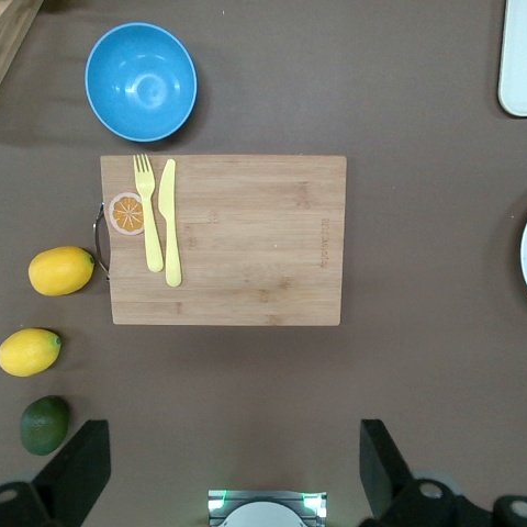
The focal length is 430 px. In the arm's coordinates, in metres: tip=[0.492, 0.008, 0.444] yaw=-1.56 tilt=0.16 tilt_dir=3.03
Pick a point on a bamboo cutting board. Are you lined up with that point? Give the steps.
Bamboo cutting board: pixel (260, 219)
Where the gripper would land: (260, 235)
Offset right in the image ≈ 0.000 m
Offset up in the image ≈ 0.023 m
Image right, in the arm's axes = (cos(yaw), sin(yaw)) = (cos(-1.56), sin(-1.56)) = (0.011, -1.000)
Image up, in the arm's axes = (-sin(yaw), cos(yaw)) = (1.000, 0.011)
Move = offset right × image right + offset up × image up = 0.000 × (0.011, -1.000) + 0.023 × (1.000, 0.011) = (0.023, 0.000) m
New position = tip + move = (0.492, 0.008) + (0.023, 0.000) = (0.515, 0.008) m
Distance to move = √(0.023² + 0.000²) = 0.023 m
Lined up (within 0.02 m)? 0.023 ≥ 0.02, so no
